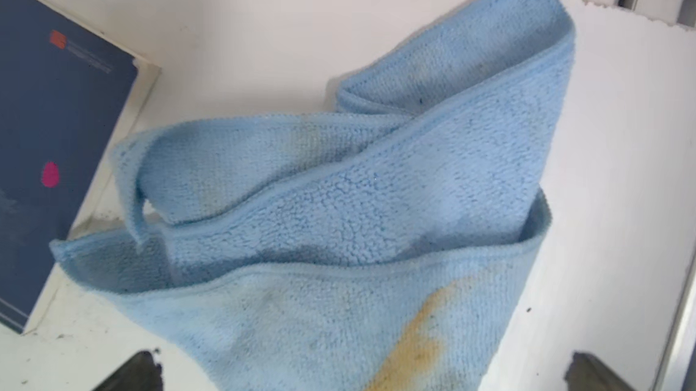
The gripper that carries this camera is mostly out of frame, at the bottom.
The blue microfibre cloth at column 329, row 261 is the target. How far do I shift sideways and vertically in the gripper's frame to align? 0.010 m to the left, then 0.020 m down
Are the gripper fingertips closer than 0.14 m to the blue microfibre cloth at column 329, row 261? yep
